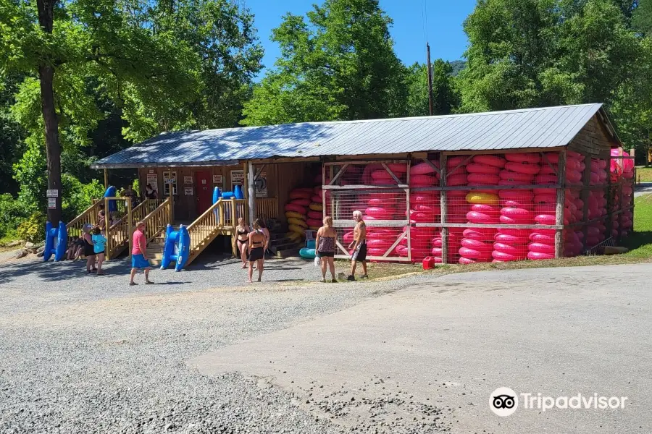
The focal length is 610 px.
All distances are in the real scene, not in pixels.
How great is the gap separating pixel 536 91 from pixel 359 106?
35.0 ft

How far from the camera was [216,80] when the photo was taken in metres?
37.8

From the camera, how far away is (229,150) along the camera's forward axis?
2098cm

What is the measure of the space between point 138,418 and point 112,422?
23cm

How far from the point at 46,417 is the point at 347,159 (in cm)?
1348

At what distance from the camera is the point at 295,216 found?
21.2m

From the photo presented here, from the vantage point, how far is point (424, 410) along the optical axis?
543cm

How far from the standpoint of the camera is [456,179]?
1653 cm

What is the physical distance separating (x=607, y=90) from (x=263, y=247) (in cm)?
2903

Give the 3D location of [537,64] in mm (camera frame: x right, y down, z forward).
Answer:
(12927, -9347, 37062)

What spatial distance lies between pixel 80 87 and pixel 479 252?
18.2 metres

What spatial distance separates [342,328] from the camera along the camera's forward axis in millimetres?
8609

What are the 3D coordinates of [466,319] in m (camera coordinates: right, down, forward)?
(2.01, 1.47, 8.72)

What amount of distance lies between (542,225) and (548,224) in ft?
0.45

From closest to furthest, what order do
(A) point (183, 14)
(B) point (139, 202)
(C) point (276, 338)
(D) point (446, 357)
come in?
(D) point (446, 357) < (C) point (276, 338) < (B) point (139, 202) < (A) point (183, 14)

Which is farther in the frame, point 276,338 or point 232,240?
point 232,240

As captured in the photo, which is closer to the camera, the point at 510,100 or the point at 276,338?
the point at 276,338

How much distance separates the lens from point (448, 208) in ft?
54.6

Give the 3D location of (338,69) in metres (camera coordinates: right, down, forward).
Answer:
(0.80, -9.33, 38.28)

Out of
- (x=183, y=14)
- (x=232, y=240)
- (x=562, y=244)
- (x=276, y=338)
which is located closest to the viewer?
(x=276, y=338)

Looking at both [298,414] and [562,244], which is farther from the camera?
[562,244]

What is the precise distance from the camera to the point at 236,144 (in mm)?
21812

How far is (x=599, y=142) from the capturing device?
1866 centimetres
